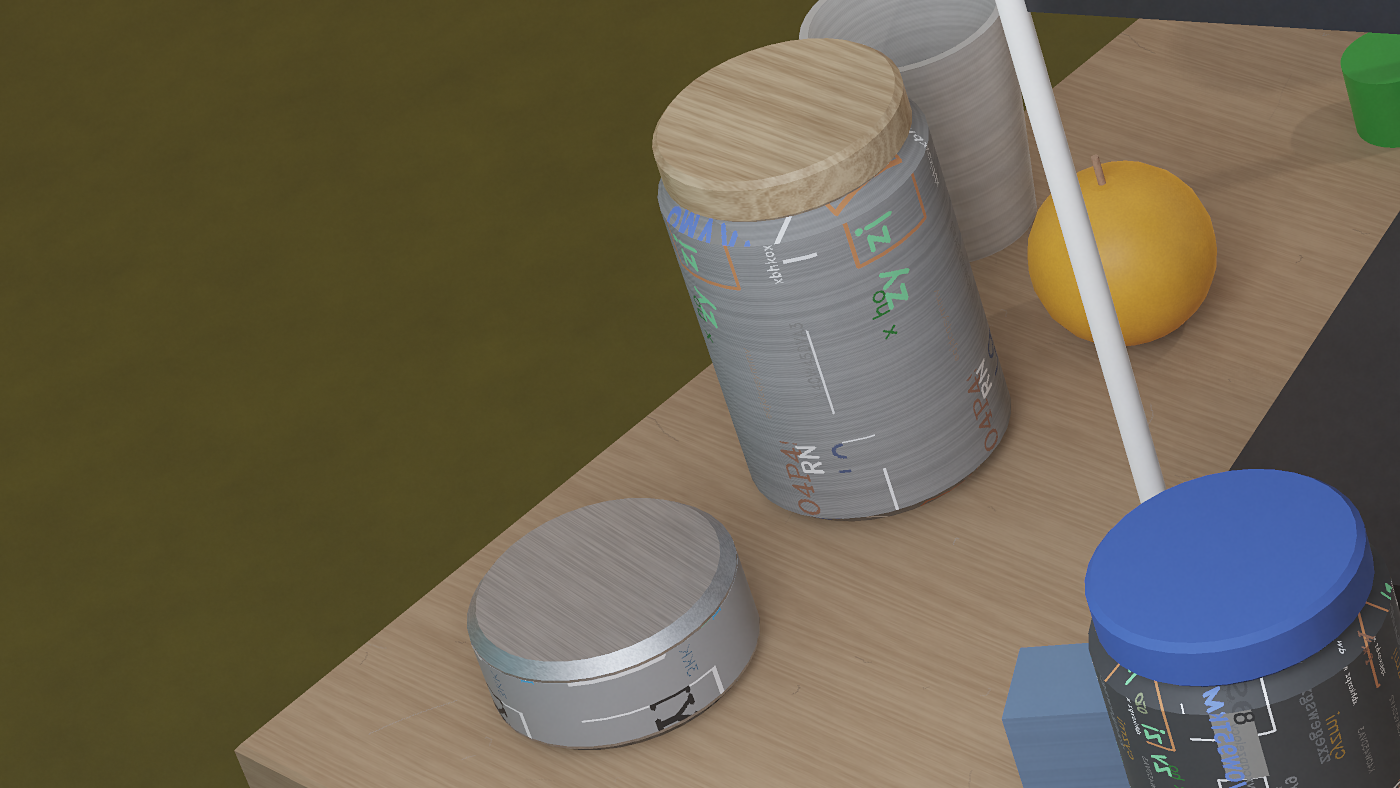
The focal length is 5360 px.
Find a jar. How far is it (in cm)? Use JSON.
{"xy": [1247, 638], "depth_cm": 137.6}
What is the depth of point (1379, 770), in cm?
140.8
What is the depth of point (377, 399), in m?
3.098
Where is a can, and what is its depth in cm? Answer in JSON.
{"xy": [613, 623], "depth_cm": 159.7}
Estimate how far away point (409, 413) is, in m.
3.077
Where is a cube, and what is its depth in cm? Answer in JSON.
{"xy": [1061, 721], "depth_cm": 151.3}
